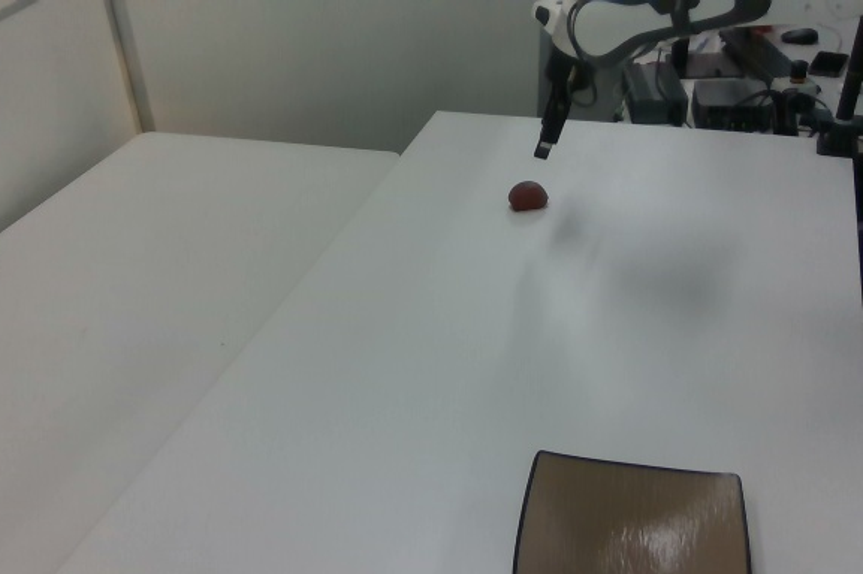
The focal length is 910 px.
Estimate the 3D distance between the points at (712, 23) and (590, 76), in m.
0.293
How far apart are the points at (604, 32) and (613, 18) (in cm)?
1.9
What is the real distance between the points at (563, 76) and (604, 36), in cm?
19.4
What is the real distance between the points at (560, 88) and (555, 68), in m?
0.031
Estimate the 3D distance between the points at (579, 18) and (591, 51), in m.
0.044
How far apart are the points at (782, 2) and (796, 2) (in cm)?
1.4
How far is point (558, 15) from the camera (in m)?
1.302
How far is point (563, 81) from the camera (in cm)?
134.5
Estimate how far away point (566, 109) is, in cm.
134.6
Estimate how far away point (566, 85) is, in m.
1.348
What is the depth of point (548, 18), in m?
1.328
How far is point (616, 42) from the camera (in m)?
1.144
